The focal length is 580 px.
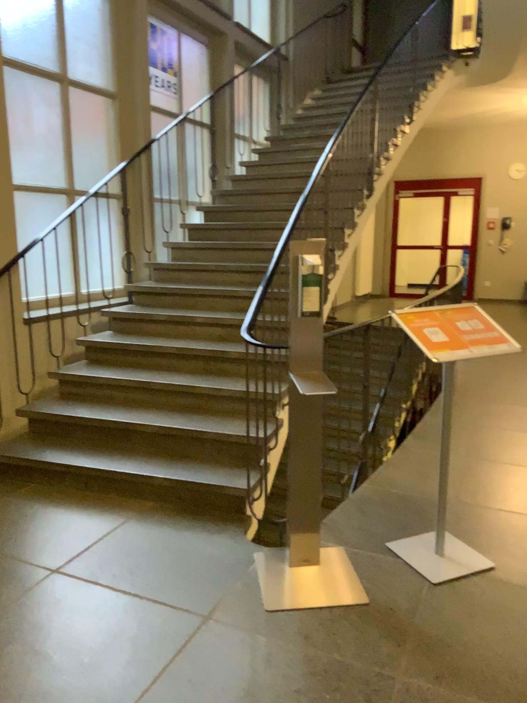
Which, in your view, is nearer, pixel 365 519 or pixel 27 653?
pixel 27 653

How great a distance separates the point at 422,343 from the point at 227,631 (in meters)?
1.25

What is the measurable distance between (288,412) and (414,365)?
1.73m

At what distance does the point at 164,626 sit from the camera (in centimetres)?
204

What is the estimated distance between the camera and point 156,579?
232 centimetres

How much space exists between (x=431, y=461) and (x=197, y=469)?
148 cm

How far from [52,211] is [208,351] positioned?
1.48 m

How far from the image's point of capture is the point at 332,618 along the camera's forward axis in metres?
2.10

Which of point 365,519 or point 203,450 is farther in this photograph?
point 203,450

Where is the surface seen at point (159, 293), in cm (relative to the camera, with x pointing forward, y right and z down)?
(457, -81, -39)

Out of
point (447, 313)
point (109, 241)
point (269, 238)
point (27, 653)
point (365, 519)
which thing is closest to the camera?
point (27, 653)

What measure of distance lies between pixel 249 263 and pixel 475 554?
9.21 feet

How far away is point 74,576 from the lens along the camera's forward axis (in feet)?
7.65

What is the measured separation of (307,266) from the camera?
2.19 metres

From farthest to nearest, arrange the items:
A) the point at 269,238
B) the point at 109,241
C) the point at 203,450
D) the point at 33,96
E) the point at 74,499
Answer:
the point at 269,238 > the point at 109,241 > the point at 33,96 > the point at 203,450 > the point at 74,499

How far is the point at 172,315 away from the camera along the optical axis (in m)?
4.29

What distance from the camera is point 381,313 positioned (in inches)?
134

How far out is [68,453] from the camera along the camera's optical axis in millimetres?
3271

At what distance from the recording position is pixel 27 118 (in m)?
3.82

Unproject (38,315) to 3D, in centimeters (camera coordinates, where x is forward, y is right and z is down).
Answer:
(382, -148, -18)

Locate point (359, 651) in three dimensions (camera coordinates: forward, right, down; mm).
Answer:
(1929, 324, 1024)

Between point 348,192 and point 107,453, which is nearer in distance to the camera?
point 107,453

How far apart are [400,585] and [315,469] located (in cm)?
55
